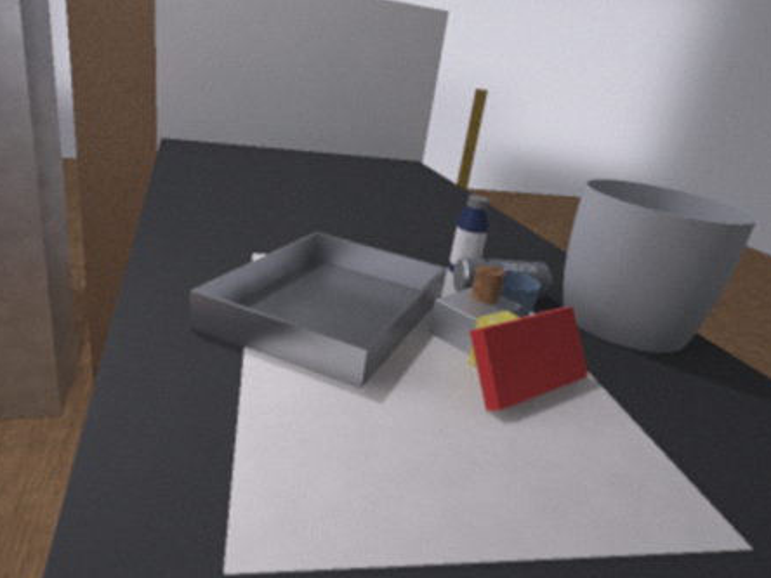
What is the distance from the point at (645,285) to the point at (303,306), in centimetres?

~41.7 centimeters.

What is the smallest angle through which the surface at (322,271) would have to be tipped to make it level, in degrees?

~1°.

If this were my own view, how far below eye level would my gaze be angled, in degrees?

~23°.

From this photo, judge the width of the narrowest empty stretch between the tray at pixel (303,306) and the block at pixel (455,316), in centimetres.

~1.9 centimeters.

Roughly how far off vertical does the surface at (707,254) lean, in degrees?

~1°.

